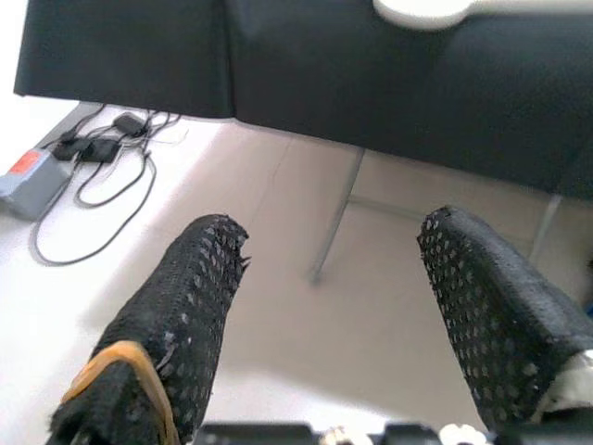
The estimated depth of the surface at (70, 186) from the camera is 107.9 centimetres.
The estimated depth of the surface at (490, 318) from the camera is 6.7 centimetres.
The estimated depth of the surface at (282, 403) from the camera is 71.5 centimetres.
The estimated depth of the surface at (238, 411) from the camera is 70.9 centimetres.
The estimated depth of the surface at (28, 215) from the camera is 97.9 centimetres.
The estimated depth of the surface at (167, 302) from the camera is 6.3 centimetres.
